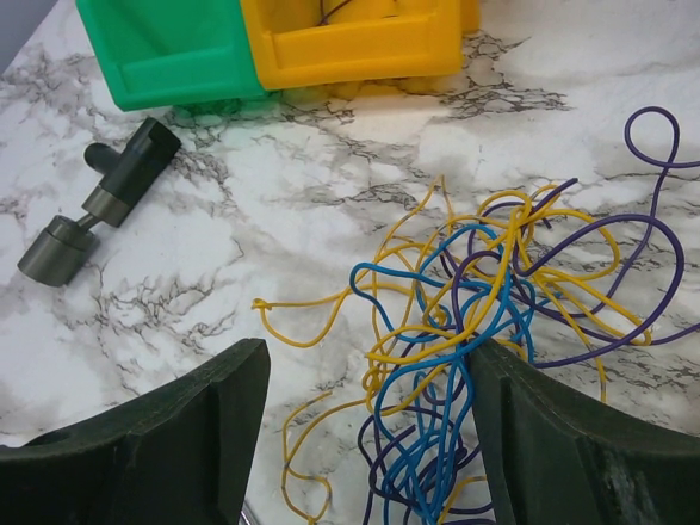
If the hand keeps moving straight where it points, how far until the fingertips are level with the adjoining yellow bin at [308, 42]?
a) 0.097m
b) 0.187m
b

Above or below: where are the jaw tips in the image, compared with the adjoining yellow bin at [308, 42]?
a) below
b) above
a

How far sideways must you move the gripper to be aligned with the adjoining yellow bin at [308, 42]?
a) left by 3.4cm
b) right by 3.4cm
a

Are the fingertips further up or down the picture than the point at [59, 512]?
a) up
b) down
a

